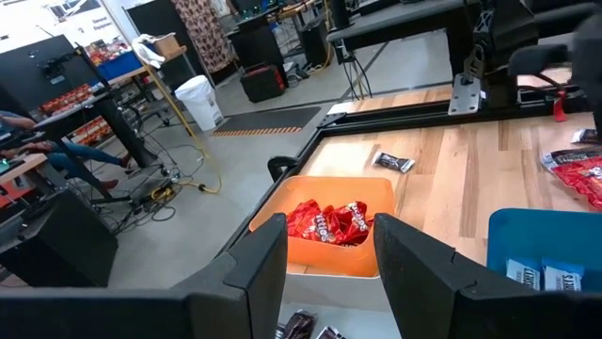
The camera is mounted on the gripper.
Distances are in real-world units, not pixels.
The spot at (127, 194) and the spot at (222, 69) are 12 ft apart.
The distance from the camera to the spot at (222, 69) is 19 ft.
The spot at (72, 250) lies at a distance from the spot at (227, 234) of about 3 ft.
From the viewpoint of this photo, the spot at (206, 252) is 7 ft away.
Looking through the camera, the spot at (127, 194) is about 10 ft away.
